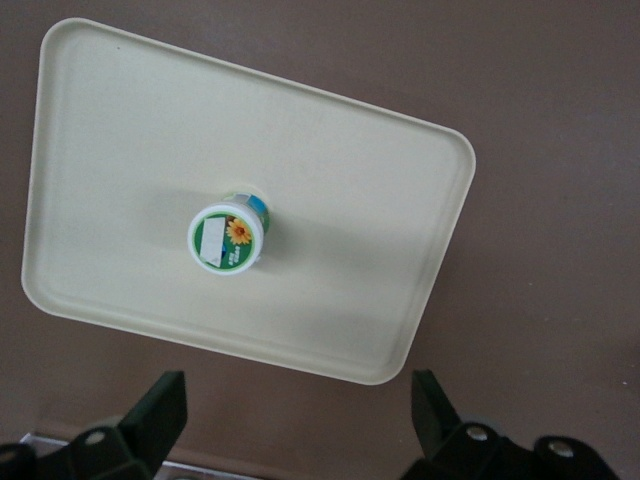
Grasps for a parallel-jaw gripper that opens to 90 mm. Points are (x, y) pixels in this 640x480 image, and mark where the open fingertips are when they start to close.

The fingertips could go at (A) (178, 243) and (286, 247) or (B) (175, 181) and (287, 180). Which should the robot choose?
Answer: A

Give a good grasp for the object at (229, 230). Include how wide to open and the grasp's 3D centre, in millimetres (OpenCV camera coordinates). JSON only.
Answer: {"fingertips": [[192, 200], [270, 259]], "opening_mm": 71, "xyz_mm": [-69, -8, 288]}

